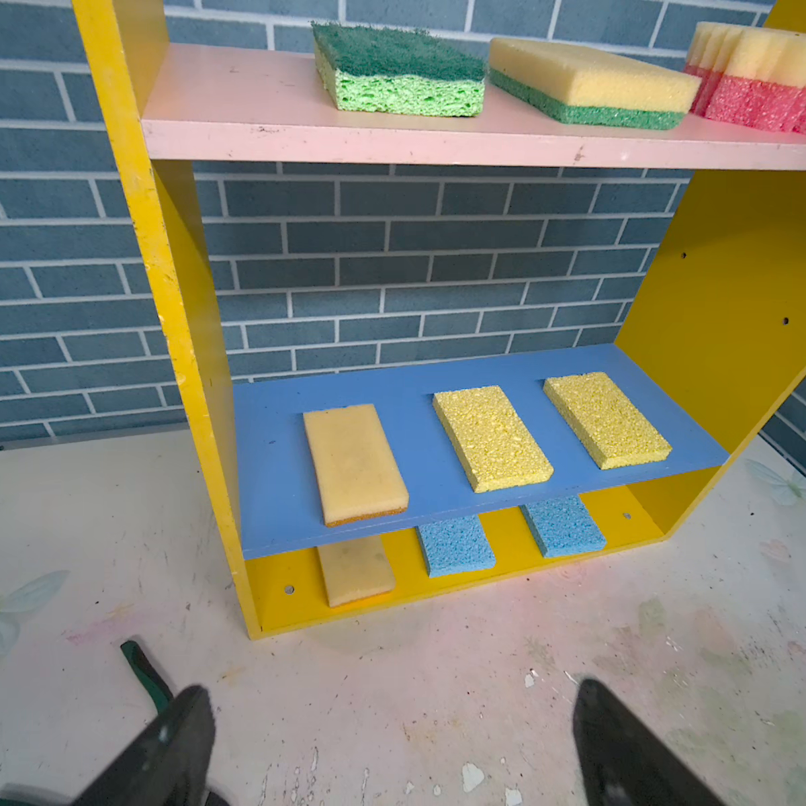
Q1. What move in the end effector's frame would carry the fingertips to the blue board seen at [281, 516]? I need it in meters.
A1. Left 0.085 meters, then down 0.135 meters, then forward 0.252 meters

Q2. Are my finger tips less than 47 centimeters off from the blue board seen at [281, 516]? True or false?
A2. True

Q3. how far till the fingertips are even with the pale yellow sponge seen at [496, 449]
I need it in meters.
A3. 0.316 meters

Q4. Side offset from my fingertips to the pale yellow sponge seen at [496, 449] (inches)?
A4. Right 4.2 inches

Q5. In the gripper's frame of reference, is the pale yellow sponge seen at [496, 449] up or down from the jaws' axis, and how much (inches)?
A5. Down 4.4 inches

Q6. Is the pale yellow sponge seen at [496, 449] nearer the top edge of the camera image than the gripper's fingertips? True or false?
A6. True

